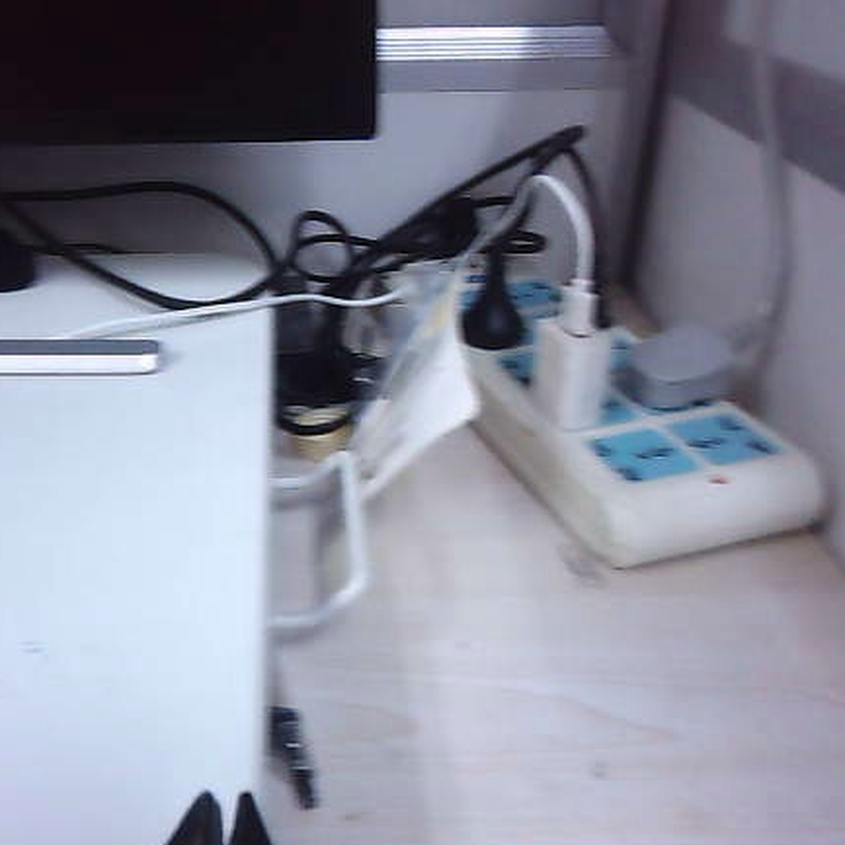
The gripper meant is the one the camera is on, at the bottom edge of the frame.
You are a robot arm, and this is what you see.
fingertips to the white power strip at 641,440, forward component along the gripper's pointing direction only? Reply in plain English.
Something like 27.6 centimetres.
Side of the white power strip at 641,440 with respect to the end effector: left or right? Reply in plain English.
Right, that's it.
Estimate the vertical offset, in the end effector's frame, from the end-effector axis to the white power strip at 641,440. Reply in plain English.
Shift 11.1 centimetres down.
